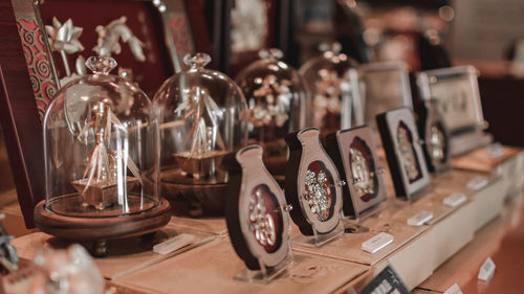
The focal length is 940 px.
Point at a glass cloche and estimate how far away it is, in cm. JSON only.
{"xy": [102, 157], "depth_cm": 111.6}
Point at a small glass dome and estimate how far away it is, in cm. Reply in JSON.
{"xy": [199, 133], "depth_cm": 128.7}
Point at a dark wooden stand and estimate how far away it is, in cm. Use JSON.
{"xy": [102, 225], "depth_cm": 104.1}
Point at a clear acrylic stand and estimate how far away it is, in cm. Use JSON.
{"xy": [265, 270], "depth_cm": 102.1}
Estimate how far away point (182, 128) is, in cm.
129.4
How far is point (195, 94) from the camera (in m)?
1.289
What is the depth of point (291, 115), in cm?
149.9
